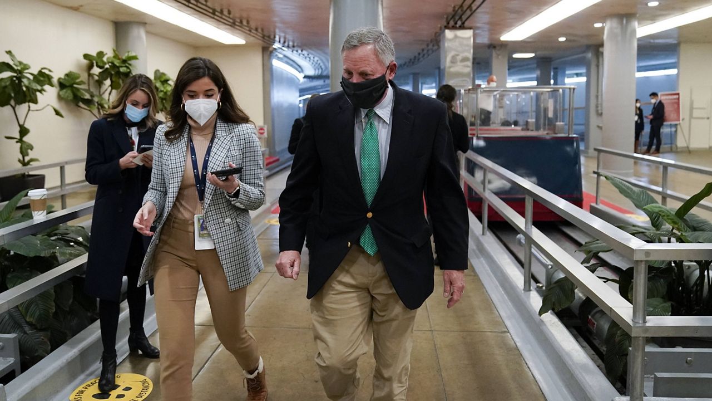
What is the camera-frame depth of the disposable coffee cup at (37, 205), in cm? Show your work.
Edge pixels: (37, 189), (37, 219)
Actual span across the view ≈ 15.6 cm
Apparent span = 219 − 189 = 30 px
Focal length ≈ 670 px
Depth = focal length × actual span / apparent span = 670 × 15.6 / 30 = 348.4 cm
